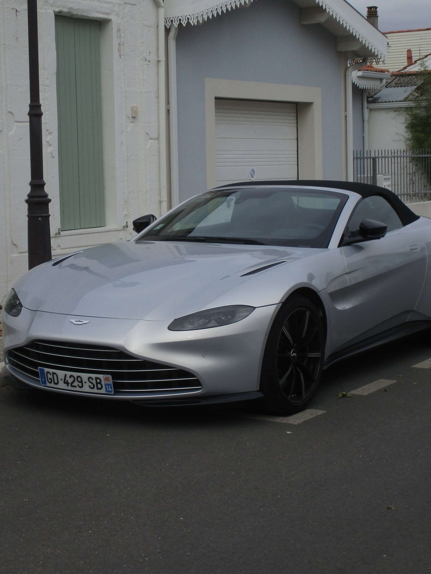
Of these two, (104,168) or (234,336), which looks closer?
(234,336)

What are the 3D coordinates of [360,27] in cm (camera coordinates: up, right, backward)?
(422, 234, -1610)

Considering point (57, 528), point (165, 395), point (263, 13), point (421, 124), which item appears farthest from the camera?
point (421, 124)

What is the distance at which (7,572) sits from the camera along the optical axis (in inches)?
148

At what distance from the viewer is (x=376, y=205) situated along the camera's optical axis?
7.61m

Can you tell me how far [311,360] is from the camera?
20.5 ft

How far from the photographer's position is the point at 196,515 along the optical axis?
172 inches

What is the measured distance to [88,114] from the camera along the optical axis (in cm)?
1141

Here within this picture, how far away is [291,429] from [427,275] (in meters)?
2.49

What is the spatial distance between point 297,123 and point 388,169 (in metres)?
2.59

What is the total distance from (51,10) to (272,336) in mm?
6211

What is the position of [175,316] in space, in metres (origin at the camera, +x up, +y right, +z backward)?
(-0.17, -0.23, -5.71)

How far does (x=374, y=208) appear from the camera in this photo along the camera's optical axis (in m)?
7.56

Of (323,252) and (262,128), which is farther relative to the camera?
(262,128)

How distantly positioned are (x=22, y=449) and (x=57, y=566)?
1621 mm

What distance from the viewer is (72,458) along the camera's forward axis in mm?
5186

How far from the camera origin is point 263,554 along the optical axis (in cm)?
395

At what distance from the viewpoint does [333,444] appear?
548 centimetres

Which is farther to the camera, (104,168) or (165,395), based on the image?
(104,168)

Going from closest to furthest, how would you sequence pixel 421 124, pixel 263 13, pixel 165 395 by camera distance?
1. pixel 165 395
2. pixel 263 13
3. pixel 421 124

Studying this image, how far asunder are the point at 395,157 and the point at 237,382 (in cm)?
1305

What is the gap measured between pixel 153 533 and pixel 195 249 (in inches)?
118

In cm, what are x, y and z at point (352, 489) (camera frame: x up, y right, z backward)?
(-97, 65, -471)
